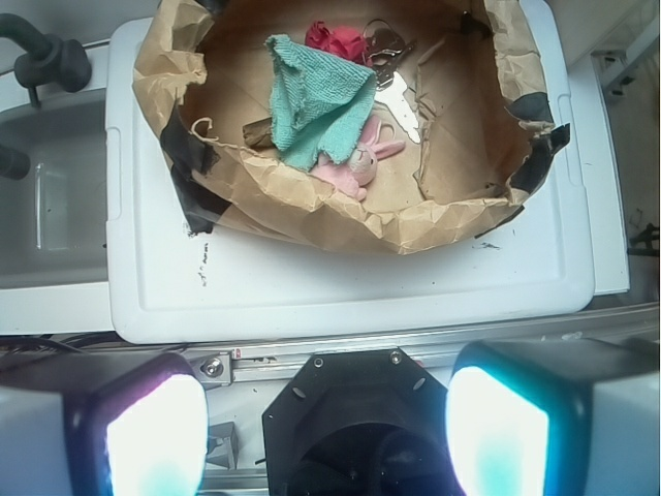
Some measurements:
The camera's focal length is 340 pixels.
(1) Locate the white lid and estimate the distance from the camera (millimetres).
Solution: (341, 279), 284 mm
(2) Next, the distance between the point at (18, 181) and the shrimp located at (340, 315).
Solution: not in the image
